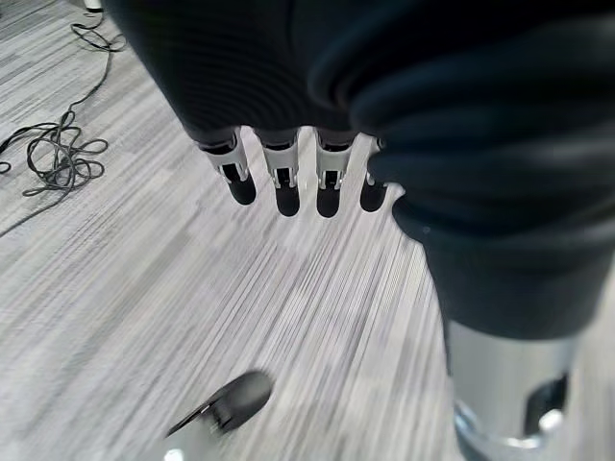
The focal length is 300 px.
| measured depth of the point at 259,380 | 493 mm |
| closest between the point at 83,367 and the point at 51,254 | The point at 83,367 |
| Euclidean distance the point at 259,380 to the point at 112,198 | 471 mm |
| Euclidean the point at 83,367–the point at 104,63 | 797 mm |
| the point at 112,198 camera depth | 618 mm |
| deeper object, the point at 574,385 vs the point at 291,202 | The point at 574,385 |
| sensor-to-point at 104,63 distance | 815 mm |
